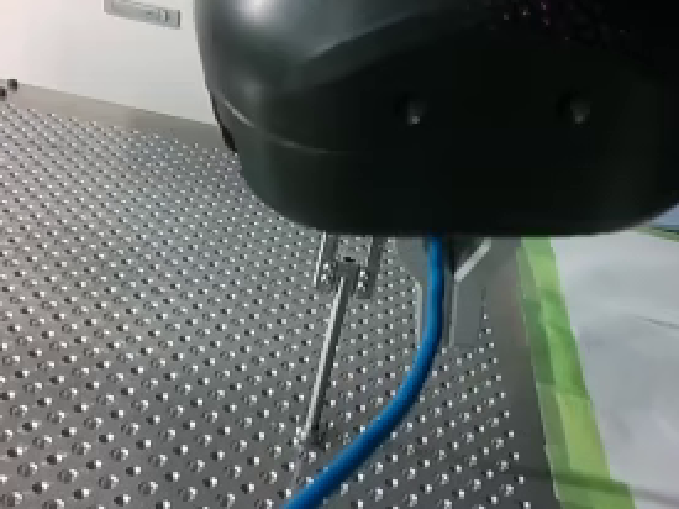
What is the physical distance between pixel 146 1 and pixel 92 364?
91.7 cm

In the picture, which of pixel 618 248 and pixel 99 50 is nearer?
pixel 618 248

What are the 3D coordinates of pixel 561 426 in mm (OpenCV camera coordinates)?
(152, 117, 500)

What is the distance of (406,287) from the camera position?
24.48 inches

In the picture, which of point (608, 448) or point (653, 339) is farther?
point (653, 339)

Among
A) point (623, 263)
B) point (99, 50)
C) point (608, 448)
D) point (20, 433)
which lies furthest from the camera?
point (99, 50)

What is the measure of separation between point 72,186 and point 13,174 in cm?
4.9

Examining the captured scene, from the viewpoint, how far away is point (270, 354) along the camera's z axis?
0.511 m

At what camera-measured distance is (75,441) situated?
0.411 m

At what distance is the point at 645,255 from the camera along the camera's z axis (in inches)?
31.24

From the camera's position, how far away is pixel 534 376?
54.5 centimetres

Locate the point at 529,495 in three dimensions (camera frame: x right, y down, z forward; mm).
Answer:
(113, 144, 436)

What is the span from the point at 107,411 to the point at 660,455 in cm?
36.1

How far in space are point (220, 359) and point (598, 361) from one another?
30.0 centimetres

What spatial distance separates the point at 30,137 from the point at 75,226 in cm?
16.9

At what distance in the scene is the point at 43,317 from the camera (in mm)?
498

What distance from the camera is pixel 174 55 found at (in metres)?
1.283

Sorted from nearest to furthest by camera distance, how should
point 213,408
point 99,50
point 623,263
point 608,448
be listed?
point 213,408 → point 608,448 → point 623,263 → point 99,50

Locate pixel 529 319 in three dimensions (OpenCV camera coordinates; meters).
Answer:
(0.159, 0.055, 0.616)

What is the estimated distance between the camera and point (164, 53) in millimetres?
1282

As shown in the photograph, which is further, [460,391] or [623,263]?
[623,263]

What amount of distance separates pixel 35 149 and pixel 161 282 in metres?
0.236

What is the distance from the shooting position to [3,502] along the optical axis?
37.4cm
